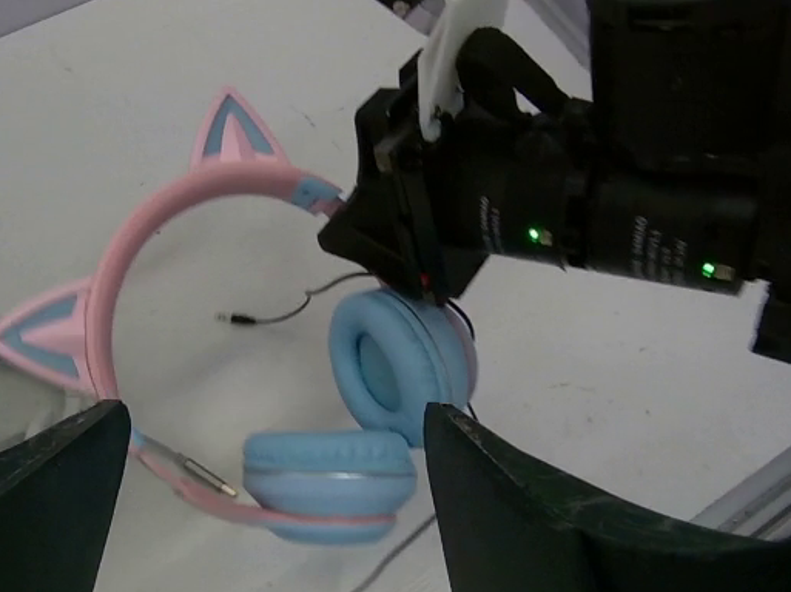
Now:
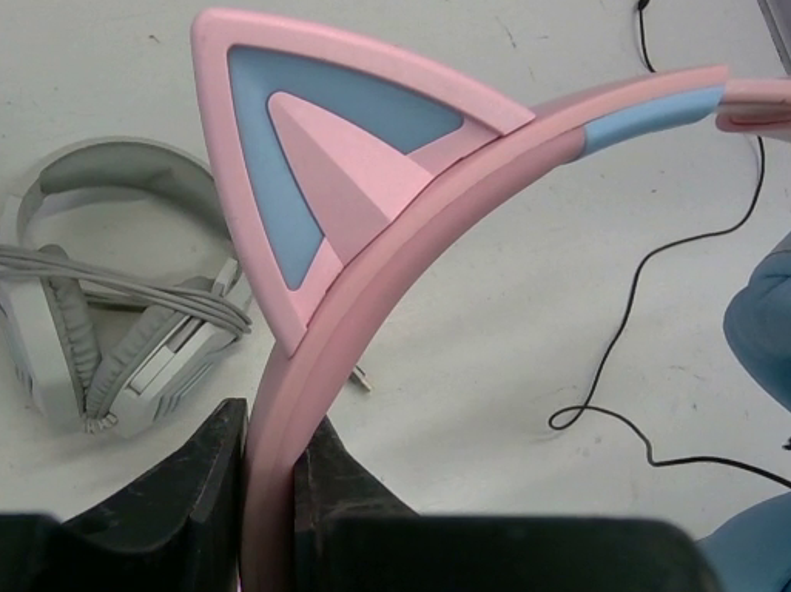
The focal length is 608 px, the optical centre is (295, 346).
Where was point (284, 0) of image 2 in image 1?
[85, 149]
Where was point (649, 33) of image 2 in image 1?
hidden
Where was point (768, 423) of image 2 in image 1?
[676, 415]
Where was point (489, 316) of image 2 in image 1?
hidden
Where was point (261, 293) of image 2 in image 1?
moved
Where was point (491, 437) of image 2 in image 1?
hidden
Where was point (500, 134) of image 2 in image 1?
moved
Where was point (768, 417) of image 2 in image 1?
[674, 409]
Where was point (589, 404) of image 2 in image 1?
hidden
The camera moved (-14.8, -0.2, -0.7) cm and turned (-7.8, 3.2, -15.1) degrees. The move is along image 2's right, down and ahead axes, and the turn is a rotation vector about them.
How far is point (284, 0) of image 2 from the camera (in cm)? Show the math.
In image 1: (85, 149)
Lens distortion: small
With the camera's turn undone = (85, 149) rotated by (7.8, -3.2, 15.1) degrees = (107, -9)
Parallax in x = 107 - 284 = -177 px
Pixels from centre = 107 - 295 = -188 px
Depth = (focal length * move right - pixels from centre * move ahead) / parallax = (608 * (-14.8) - (-188) * (-0.7)) / (-177) = (-8998.4 - 131.6) / (-177) = -9130 / (-177) = 51.6 cm
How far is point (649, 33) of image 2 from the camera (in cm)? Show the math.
In image 1: hidden, so can't triangulate
Depth by eye ~ 57.1 cm
